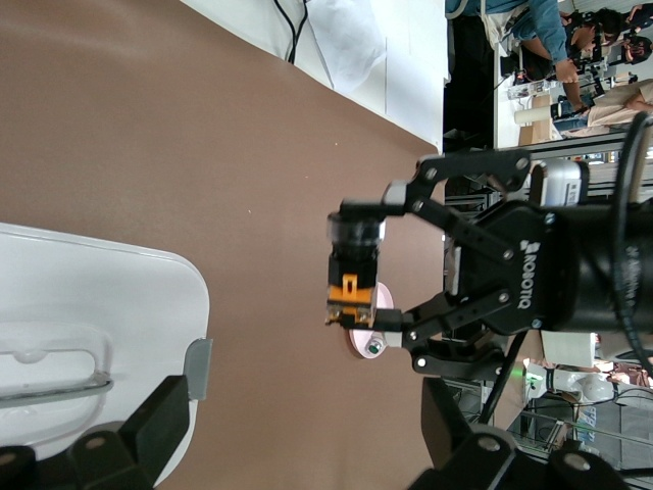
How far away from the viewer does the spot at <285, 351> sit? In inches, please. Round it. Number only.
29
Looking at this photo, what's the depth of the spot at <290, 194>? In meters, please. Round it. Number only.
0.74
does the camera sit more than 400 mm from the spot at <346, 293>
nope
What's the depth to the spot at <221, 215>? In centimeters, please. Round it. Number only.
62
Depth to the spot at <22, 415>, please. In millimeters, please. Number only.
297
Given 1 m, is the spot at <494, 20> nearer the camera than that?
nope
